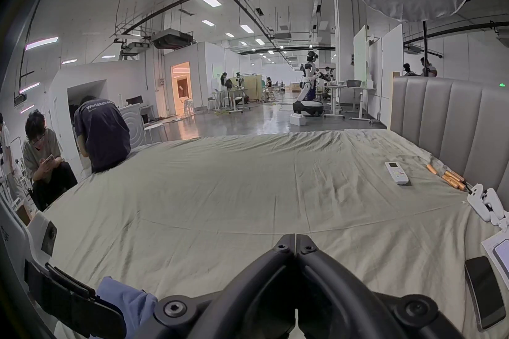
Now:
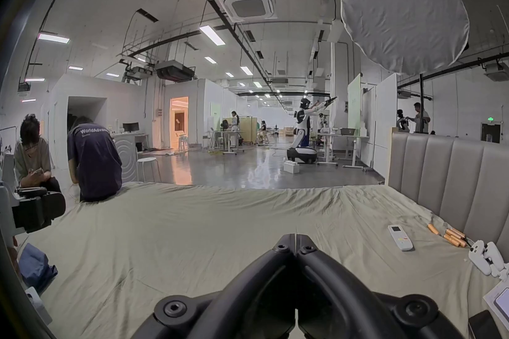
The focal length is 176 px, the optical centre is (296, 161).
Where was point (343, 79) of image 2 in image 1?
[348, 31]
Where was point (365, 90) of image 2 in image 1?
[370, 42]
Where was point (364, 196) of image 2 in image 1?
[364, 137]
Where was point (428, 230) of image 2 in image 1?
[426, 169]
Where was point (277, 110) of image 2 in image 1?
[282, 66]
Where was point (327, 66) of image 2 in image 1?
[331, 19]
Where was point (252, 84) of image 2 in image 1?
[254, 42]
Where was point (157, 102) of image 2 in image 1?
[157, 73]
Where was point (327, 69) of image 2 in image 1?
[332, 22]
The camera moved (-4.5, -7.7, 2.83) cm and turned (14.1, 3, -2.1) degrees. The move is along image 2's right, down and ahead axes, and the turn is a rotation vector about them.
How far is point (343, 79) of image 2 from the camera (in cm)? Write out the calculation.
In image 1: (348, 31)
Lens distortion: too large to triangulate
Depth: about 554.4 cm
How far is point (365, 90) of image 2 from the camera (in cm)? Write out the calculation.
In image 1: (370, 42)
Lens distortion: too large to triangulate
Depth: about 396.5 cm
